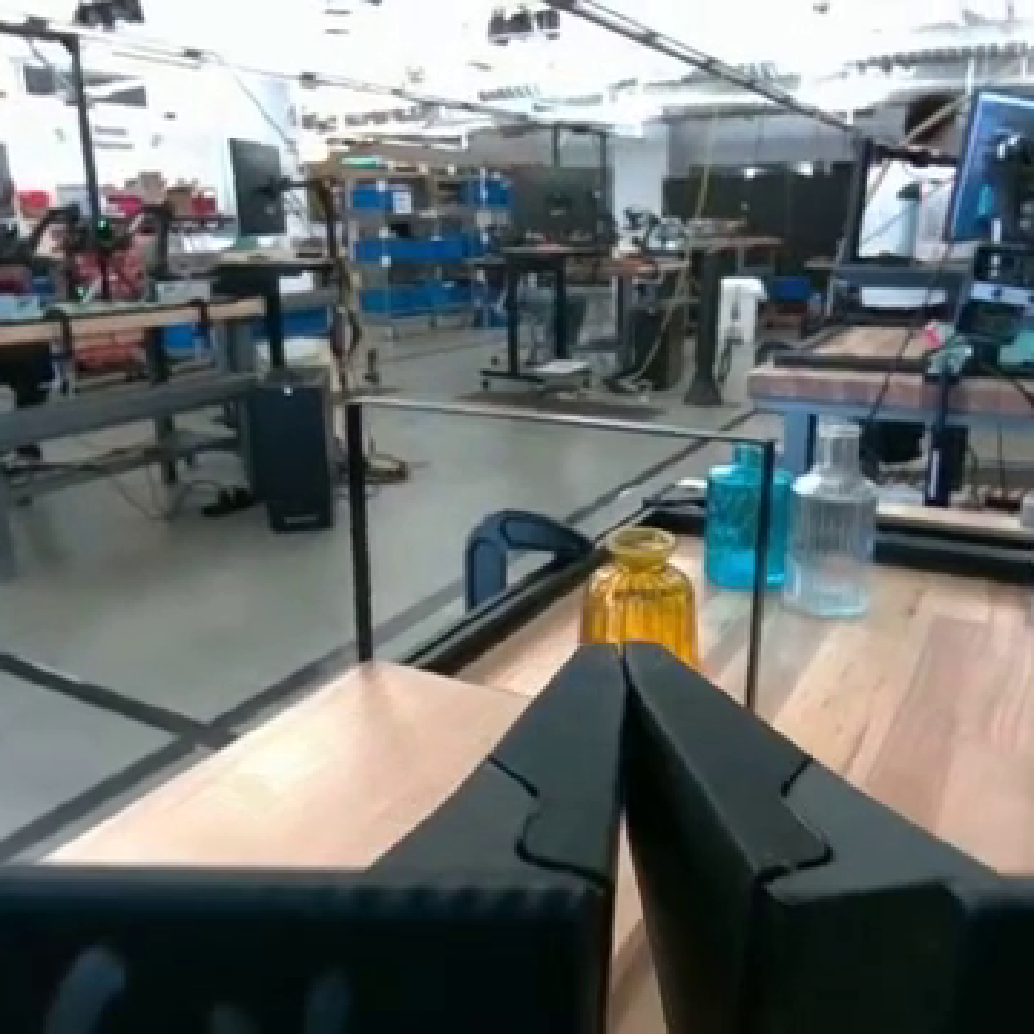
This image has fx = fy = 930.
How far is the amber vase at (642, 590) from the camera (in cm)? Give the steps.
Physical size ≈ 5.2 cm
Edges: (592, 579), (695, 603)
Size in the image = √((695 − 592)² + (603 − 579)²) = 106 px
Depth = focal length × physical size ÷ size in the image = 930 × 5.2 ÷ 106 = 45.6 cm
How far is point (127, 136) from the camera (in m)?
4.718
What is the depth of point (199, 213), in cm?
442.3
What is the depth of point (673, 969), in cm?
8.0
